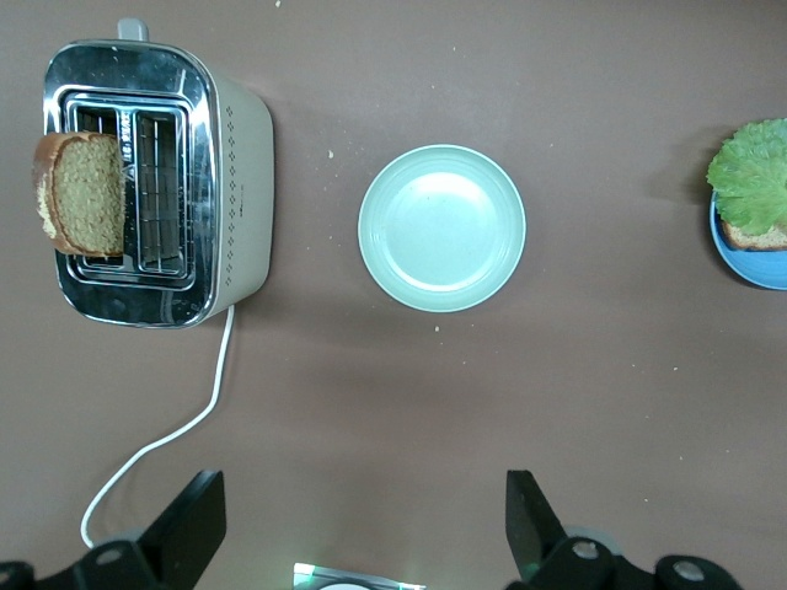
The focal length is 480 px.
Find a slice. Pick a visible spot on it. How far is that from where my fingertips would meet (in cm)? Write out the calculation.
Where the fingertips would meet: pixel (367, 480), depth ≈ 16.4 cm
Slice: pixel (78, 166), depth ≈ 39.3 cm
Forward = object depth − fingertip depth = 39.3 − 16.4 = 22.9 cm
Right of the fingertips ≈ -25.5 cm
Down from the fingertips ≈ -17.4 cm
Straight-line distance = √(forward² + right² + down²) = √(22.9² + (-25.5)² + (-17.4)²) = 38.4 cm
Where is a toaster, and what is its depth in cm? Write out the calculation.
Location: (192, 132)
Edge pixels: (155, 44), (166, 327)
Size in pixels = √((166 − 155)² + (327 − 44)²) = 283 px
True size ≈ 24.3 cm
Depth = focal length × true size / size in pixels = 480 × 24.3 / 283 = 41.2 cm
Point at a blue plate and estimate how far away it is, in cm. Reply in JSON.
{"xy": [764, 269], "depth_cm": 56.8}
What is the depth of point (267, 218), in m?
0.562
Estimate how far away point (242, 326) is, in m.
0.631
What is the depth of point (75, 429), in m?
0.676
